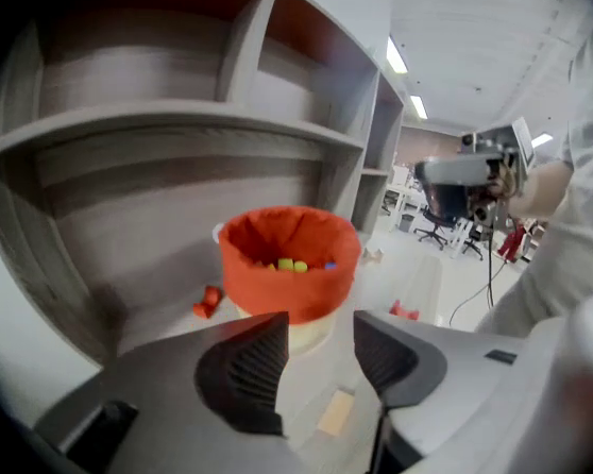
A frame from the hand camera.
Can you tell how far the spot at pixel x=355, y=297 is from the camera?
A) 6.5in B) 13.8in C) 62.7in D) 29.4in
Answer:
B
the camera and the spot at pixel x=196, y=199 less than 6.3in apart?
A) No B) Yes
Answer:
A
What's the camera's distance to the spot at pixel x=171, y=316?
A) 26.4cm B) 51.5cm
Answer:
A
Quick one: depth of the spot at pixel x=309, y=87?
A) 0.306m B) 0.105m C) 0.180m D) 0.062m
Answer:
A
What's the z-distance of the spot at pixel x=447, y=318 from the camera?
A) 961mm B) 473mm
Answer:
A
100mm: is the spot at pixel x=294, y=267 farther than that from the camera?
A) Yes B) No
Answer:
A
